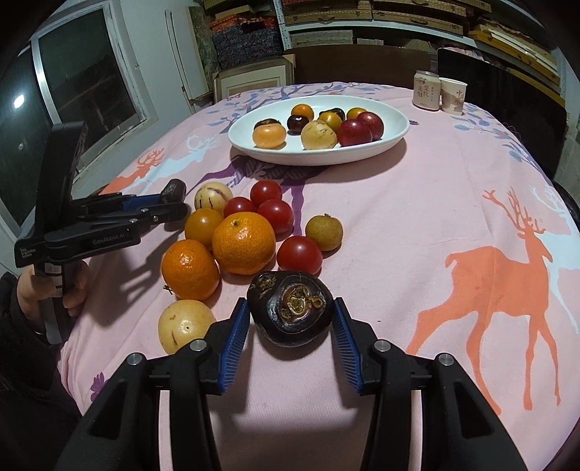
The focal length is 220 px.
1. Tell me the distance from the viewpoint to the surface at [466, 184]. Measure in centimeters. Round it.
19 cm
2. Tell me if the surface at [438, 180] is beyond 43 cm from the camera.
no
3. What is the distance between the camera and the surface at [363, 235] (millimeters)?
172 mm
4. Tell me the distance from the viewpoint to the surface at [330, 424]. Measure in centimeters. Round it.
9 cm
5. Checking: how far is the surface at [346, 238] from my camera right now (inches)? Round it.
7 in
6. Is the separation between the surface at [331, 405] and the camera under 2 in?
no
